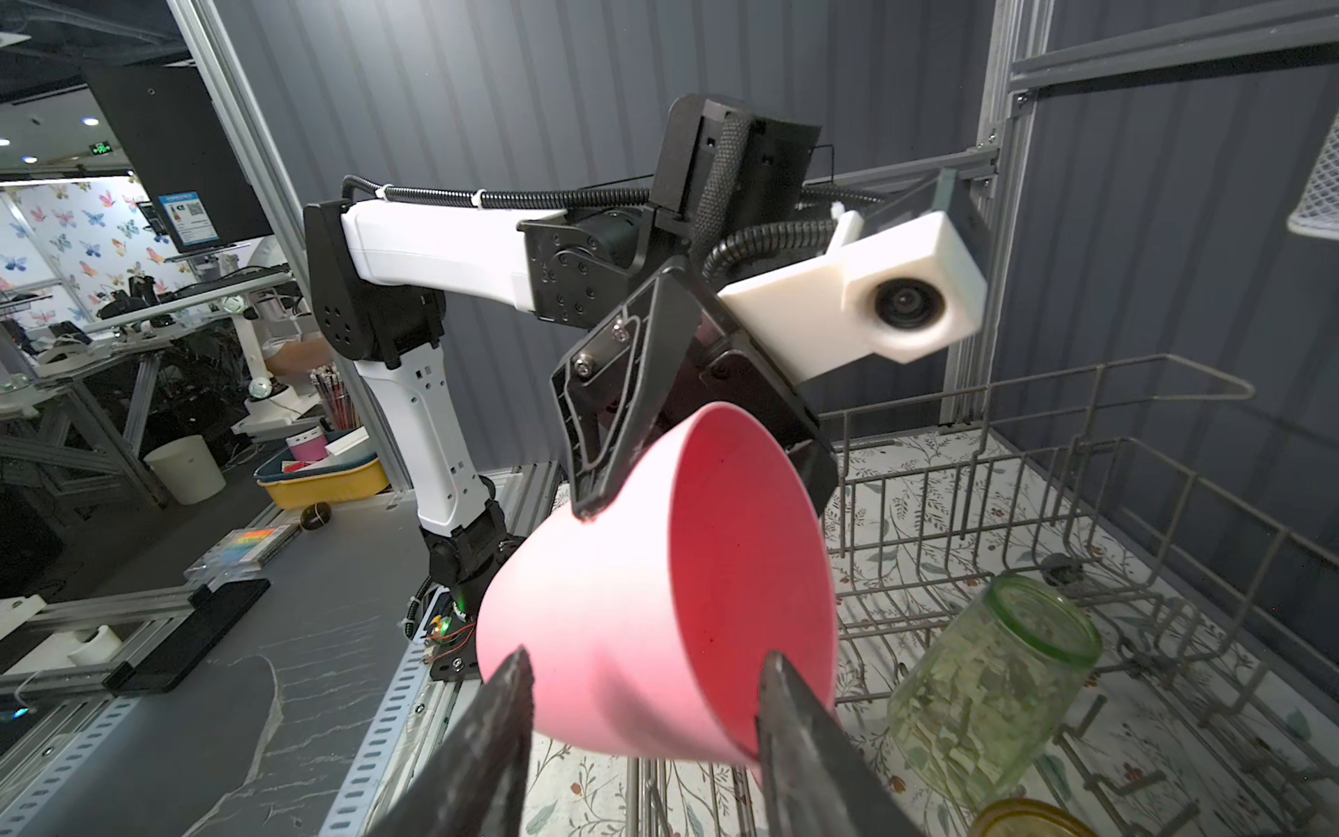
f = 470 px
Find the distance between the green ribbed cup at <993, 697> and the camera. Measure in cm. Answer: 29.3 centimetres
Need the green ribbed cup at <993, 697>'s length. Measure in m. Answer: 0.169 metres
